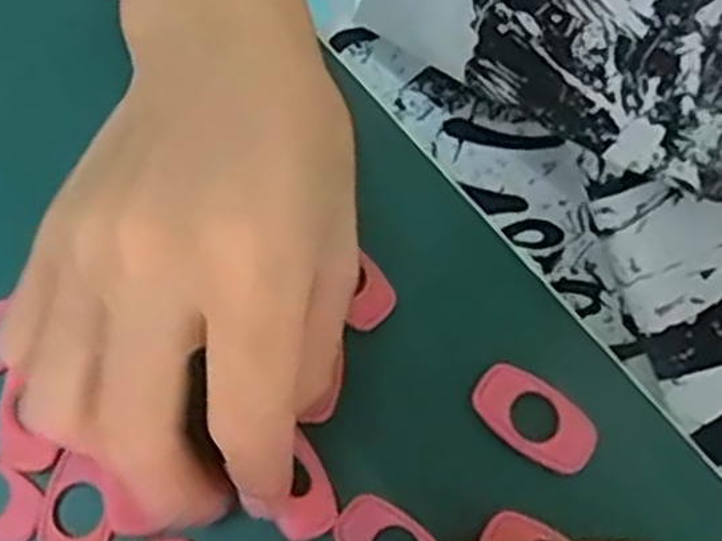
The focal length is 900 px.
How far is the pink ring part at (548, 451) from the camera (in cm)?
24.3
